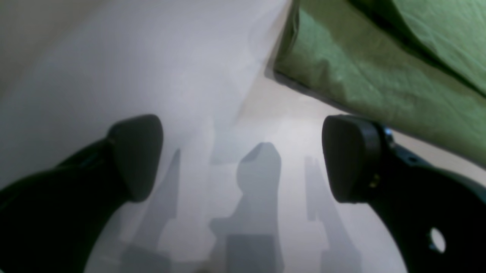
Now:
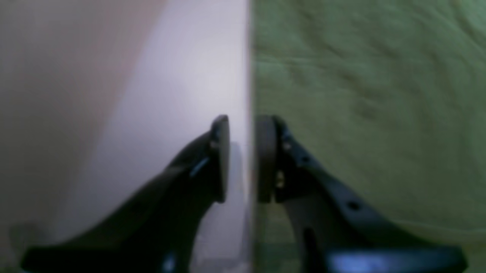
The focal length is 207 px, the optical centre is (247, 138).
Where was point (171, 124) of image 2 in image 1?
[157, 41]
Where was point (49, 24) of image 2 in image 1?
out of view
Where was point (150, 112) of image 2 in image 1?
[134, 22]
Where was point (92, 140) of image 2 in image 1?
[42, 36]
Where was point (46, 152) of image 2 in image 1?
out of view
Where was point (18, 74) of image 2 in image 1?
out of view
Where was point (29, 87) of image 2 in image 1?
out of view
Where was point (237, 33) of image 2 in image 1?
out of view
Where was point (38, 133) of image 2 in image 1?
out of view
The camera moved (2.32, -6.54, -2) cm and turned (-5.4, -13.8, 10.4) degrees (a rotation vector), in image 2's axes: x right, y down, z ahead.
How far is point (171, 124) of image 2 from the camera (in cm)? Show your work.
Match in image 1: (157, 41)
Lens distortion: small
Without the rotation = (157, 41) rotated by (5.4, 13.8, -10.4) degrees = (192, 38)
Shift in y = 38 − 124 = -86 px
Pixels from centre = 38 − 138 = -100 px
Depth = (focal length × move down − pixels from centre × move ahead) ÷ shift = (207 × (-6.54) − (-100) × (-2)) ÷ (-86) = (-1353.78 − 200) ÷ (-86) = -1553.78 ÷ (-86) = 18.1 cm
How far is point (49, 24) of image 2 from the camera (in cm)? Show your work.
Match in image 1: out of view, so can't triangulate
Estimated depth ≈ 20.2 cm
